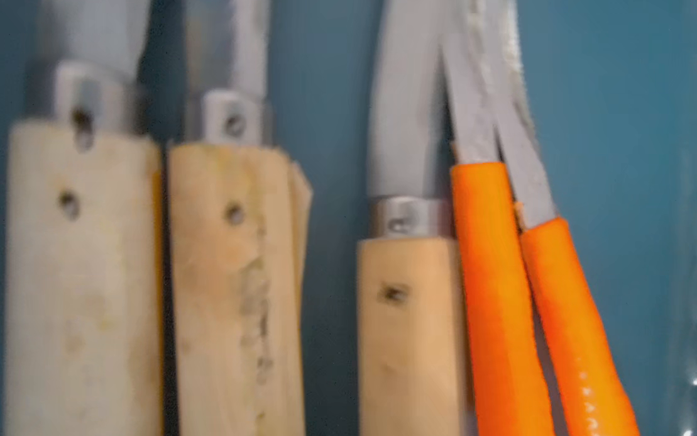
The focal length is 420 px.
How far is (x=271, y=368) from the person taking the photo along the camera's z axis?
0.269 ft

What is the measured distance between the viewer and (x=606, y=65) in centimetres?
12.6

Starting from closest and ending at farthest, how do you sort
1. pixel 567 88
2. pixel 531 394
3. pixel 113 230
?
pixel 113 230 < pixel 531 394 < pixel 567 88

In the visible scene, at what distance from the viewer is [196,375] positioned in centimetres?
8.0

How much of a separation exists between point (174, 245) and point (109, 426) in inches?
1.22

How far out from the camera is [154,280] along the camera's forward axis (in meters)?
0.084

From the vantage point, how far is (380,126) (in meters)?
0.102

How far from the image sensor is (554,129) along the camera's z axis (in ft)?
0.403

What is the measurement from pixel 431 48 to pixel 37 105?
0.261 ft

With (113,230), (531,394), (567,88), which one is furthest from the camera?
(567,88)

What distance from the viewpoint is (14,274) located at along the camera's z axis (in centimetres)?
7.4

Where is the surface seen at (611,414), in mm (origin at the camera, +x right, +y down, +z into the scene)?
(73, 51, 110)

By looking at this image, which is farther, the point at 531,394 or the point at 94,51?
the point at 531,394

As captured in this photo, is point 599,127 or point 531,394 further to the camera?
point 599,127

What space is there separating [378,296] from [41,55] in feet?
0.246

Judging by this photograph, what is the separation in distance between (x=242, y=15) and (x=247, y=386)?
0.067 m

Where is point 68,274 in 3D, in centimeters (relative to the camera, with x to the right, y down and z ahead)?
(-4.6, 0.9, 7.3)

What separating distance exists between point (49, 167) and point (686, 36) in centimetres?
17.8

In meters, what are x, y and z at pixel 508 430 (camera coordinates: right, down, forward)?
(0.040, 0.049, 0.098)

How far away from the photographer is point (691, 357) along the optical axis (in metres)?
0.146

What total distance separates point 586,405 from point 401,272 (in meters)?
0.067

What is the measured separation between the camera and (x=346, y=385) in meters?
0.111
